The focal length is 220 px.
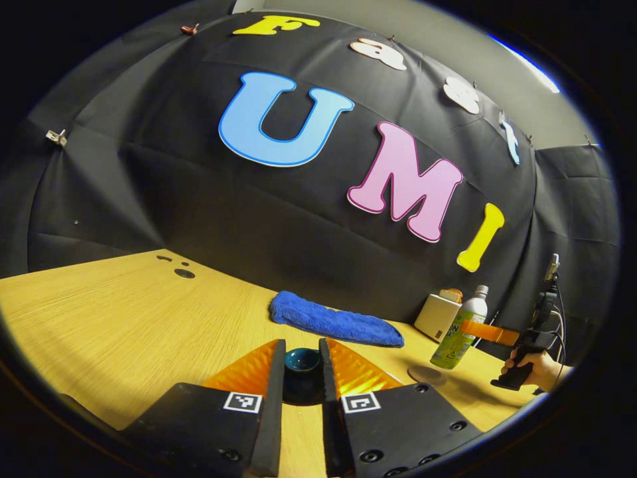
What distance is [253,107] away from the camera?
1.454 feet

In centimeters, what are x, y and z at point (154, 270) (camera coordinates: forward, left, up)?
(36.2, 35.8, -7.7)

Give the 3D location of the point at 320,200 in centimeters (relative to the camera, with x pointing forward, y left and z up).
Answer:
(53.9, -0.5, 11.4)

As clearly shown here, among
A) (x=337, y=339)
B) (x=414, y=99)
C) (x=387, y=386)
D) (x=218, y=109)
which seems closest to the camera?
(x=387, y=386)

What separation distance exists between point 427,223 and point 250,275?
556mm

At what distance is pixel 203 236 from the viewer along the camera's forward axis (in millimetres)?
509

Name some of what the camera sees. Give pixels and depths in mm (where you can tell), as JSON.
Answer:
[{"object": "dark teal teacup lid", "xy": [301, 364], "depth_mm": 110}, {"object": "folded blue towel", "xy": [336, 320], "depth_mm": 445}, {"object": "water bottle", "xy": [461, 330]}, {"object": "round brown coaster", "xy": [426, 376], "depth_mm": 279}]

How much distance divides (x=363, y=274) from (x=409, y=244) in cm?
17.6

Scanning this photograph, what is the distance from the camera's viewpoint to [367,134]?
0.530 meters

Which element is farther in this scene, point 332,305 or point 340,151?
point 332,305

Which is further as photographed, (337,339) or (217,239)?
(217,239)

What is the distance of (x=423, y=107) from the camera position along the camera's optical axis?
1.835 ft

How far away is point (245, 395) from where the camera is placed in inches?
2.32

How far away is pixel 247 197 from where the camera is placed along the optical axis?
0.506m

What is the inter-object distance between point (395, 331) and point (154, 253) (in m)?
0.687

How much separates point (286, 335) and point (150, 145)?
646 mm

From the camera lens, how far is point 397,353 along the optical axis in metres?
0.386

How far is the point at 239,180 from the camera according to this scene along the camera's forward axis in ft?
1.615
